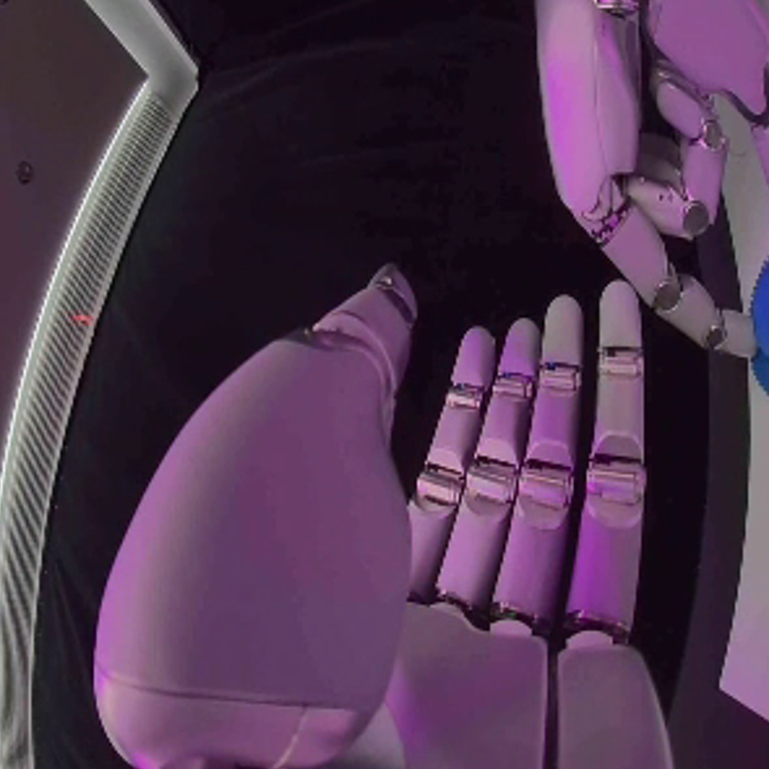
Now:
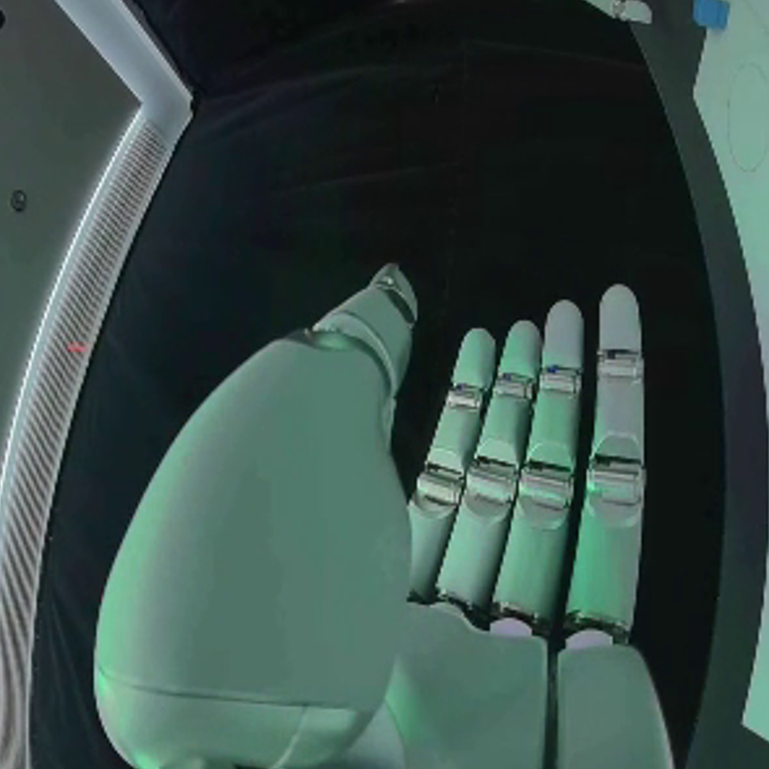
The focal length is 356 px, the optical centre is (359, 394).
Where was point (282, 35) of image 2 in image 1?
[291, 9]
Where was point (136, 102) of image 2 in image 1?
[142, 74]
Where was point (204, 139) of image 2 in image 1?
[210, 111]
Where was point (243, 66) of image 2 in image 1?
[251, 39]
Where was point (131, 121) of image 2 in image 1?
[137, 93]
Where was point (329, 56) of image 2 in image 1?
[338, 31]
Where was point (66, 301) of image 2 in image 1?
[71, 272]
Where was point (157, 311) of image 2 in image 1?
[162, 283]
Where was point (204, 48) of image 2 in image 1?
[211, 20]
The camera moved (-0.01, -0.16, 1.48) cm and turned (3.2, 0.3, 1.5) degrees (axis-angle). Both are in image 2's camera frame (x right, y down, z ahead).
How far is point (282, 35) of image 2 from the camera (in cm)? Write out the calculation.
Match in image 1: (291, 9)
Lens distortion: too large to triangulate
Depth by eye ≈ 118.3 cm
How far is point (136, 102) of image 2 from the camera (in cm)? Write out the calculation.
Match in image 1: (142, 74)
Lens distortion: too large to triangulate
Depth by eye ≈ 119.1 cm
